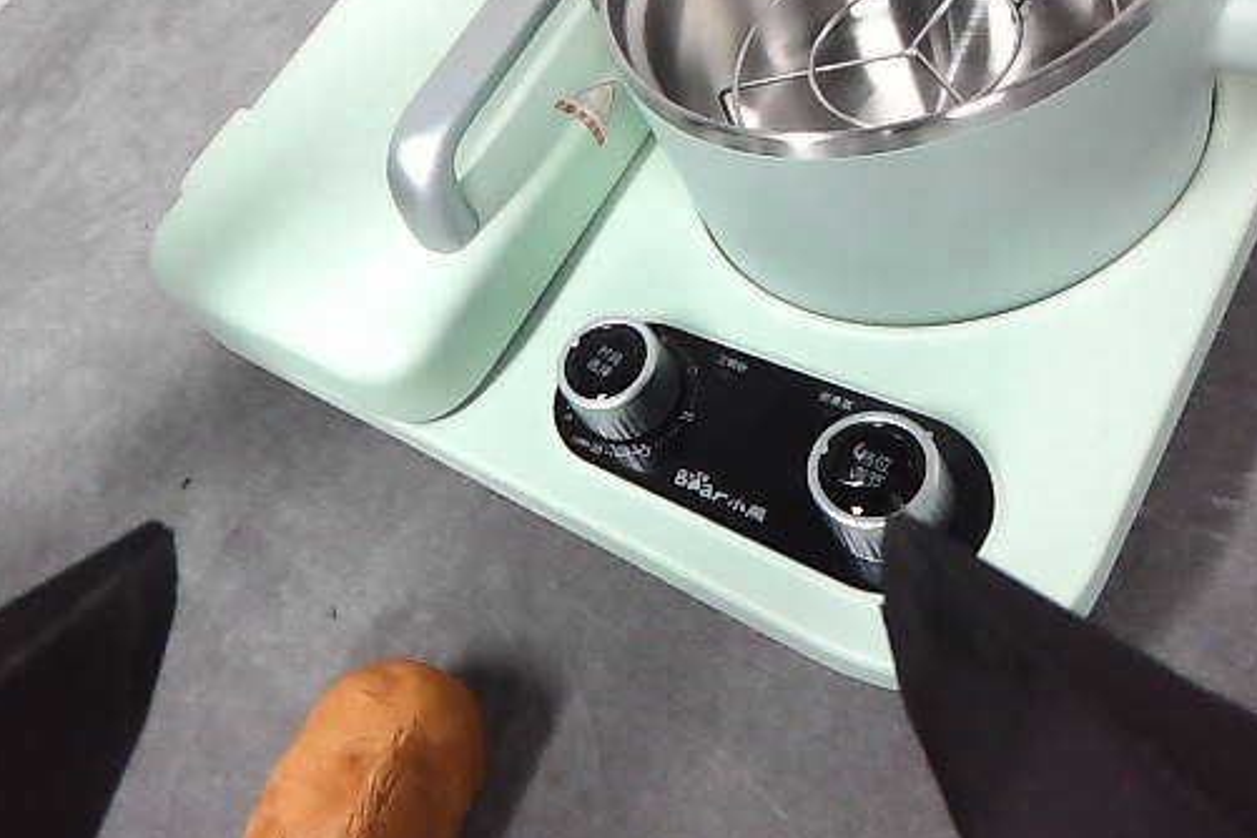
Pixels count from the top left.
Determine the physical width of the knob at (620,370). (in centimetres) 3.3 centimetres
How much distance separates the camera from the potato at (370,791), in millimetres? 323 millimetres
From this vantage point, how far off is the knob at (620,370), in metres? 0.334 metres
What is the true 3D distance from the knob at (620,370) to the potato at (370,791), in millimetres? 140 millimetres
